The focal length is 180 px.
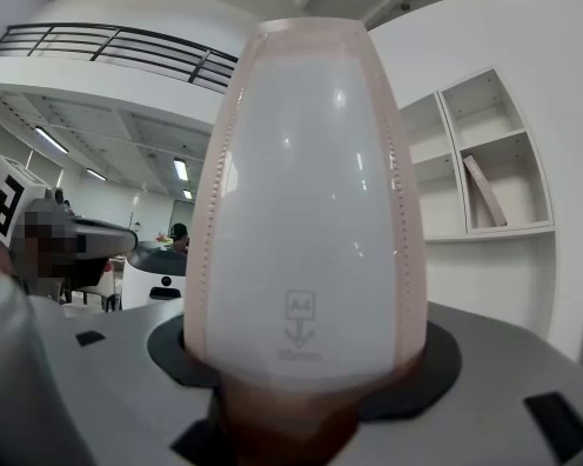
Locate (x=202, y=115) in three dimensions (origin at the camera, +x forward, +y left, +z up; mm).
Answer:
(1519, 957, 1190)

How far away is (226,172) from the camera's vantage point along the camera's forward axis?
0.07m

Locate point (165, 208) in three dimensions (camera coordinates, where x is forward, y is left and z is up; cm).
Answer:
(371.2, 298.0, 48.3)

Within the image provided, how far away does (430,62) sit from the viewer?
591 millimetres

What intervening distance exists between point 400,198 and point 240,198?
6.3cm

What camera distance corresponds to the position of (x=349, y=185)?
0.204 ft

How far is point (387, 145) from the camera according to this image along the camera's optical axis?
6.4 cm

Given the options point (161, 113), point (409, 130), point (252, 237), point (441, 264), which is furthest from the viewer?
point (161, 113)

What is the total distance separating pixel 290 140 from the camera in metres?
0.07

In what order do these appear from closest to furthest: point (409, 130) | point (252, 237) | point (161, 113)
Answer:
1. point (252, 237)
2. point (409, 130)
3. point (161, 113)

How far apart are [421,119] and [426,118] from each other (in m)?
0.03

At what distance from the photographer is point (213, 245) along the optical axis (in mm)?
65

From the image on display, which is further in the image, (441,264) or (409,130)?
(409,130)

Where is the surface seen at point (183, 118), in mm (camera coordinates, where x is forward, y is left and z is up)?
(1474, 1152, 1152)

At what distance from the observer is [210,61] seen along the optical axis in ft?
4.98

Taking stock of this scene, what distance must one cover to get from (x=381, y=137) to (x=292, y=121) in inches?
1.56

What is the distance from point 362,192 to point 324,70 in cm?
6.9

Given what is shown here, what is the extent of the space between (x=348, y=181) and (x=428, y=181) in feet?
3.10

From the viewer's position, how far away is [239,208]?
0.216 ft

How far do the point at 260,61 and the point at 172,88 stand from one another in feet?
7.31

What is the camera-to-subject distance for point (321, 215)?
6.1cm

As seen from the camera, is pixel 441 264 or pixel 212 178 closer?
pixel 212 178

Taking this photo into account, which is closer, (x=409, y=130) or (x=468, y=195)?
(x=468, y=195)
